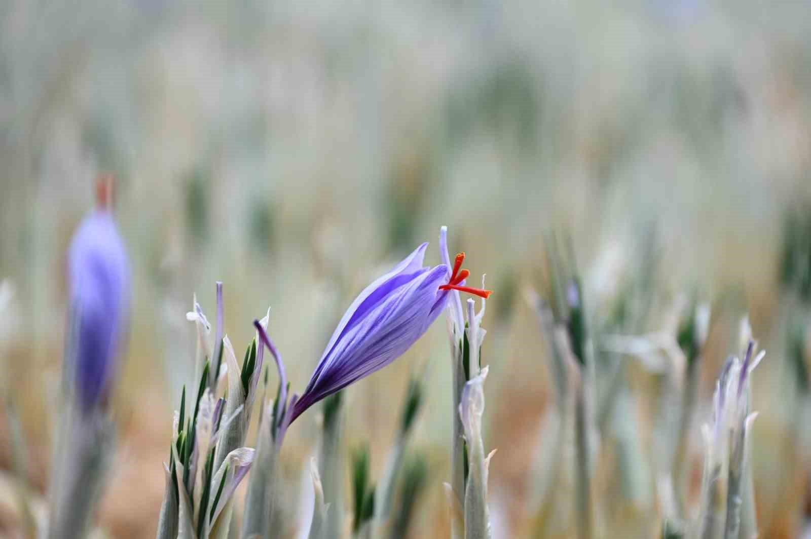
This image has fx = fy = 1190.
Input: In this image, which is closer: the purple crocus flower at (380, 326) or the pale lilac flower in background at (97, 304)?
Output: The purple crocus flower.
Input: Let's figure out how wide the pale lilac flower in background at (97, 304) is.
Output: 0.5 inches.
Input: Would you say the purple crocus flower at (380, 326) is wider than 1 inch? Return a boolean.
Output: False
Input: How long is it, the purple crocus flower at (380, 326)?
Output: 1.7 inches.
Input: Work out how long the pale lilac flower in background at (97, 304) is.
Output: 1.8 inches.
